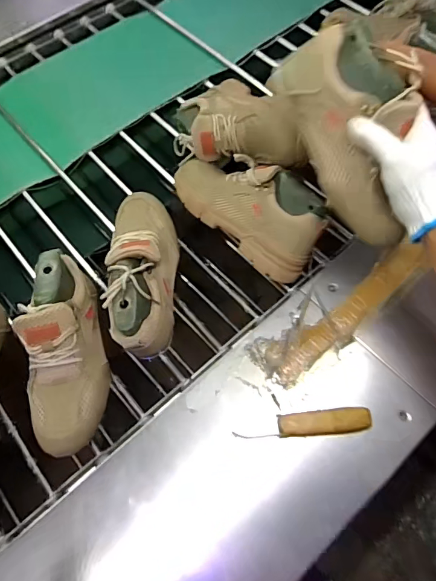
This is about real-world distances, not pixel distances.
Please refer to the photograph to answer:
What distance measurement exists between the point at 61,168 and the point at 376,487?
0.714 m

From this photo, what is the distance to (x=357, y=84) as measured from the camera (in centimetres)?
46.7

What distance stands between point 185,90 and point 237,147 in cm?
27.2

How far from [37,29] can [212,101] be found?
1.747ft

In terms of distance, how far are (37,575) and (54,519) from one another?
0.055 metres

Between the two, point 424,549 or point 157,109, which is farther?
point 424,549

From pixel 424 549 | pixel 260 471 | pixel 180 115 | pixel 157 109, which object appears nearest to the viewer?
pixel 260 471

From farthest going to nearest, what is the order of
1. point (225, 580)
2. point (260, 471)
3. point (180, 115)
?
point (180, 115) > point (260, 471) > point (225, 580)

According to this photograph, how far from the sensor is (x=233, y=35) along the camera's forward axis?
3.167 ft

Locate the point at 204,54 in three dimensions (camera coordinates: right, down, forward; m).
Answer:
(-0.029, -0.497, 0.907)

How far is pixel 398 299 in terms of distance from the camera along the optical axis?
600mm

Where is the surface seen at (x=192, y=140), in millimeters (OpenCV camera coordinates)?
(-39, -236, 680)

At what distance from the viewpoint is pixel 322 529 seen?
46.7 centimetres

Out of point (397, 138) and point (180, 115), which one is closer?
point (397, 138)

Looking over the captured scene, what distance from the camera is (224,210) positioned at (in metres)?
0.657

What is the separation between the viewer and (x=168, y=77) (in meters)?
0.886

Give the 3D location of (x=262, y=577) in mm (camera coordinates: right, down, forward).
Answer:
(46, 297, 446)

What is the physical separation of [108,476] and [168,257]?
0.300m

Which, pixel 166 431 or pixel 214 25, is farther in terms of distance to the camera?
pixel 214 25

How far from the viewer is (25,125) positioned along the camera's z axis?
84.4 centimetres

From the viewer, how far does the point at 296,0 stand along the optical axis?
1.013 m

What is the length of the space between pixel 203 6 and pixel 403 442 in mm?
1014

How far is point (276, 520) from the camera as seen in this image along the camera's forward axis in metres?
0.473
